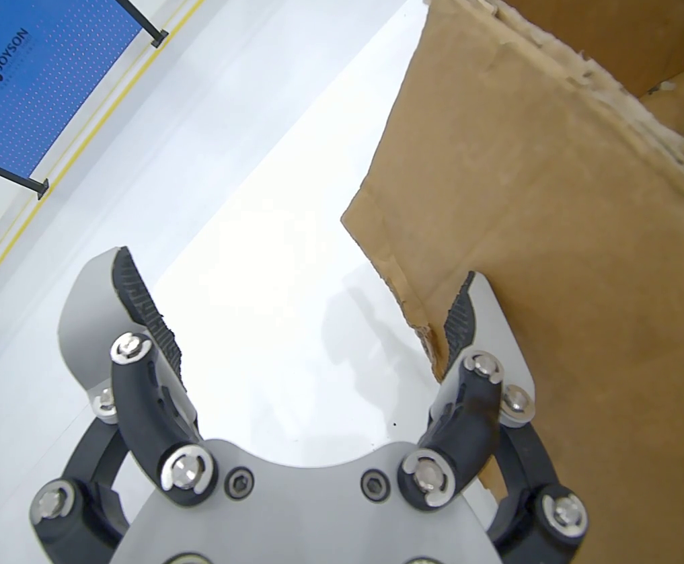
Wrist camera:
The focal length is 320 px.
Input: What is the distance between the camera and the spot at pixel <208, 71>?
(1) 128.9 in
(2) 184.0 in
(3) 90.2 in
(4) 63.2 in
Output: 4
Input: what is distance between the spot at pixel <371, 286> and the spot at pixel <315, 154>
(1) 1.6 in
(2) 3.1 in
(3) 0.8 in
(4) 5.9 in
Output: 4
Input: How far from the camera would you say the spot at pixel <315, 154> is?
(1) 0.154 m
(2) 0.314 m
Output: 2
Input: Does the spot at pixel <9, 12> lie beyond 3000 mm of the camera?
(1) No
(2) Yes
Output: 1
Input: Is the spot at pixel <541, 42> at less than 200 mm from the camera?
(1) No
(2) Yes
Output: 2
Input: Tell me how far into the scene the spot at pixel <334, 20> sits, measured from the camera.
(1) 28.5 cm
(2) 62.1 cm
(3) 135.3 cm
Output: 3
